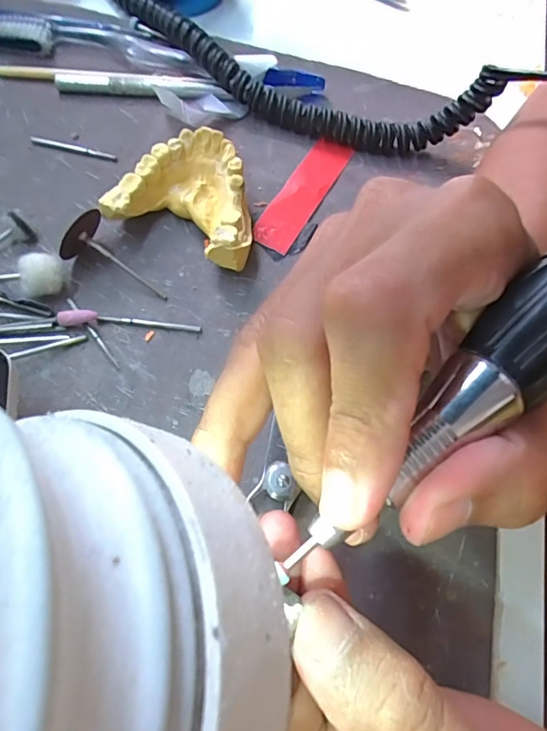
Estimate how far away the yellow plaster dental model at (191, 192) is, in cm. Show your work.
Edge pixels: (100, 198), (246, 261)
True size ≈ 7.3 cm
Size in the image = √((246 − 100)² + (261 − 198)²) = 159 px
Focal length ≈ 490 px
Distance from the camera = focal length × true size / size in the image = 490 × 7.3 / 159 = 22.5 cm
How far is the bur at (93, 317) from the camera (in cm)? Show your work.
Edge pixels: (56, 319), (200, 327)
True size ≈ 6.1 cm
Size in the image = √((200 − 56)² + (327 − 319)²) = 144 px
Distance from the camera = focal length × true size / size in the image = 490 × 6.1 / 144 = 20.8 cm
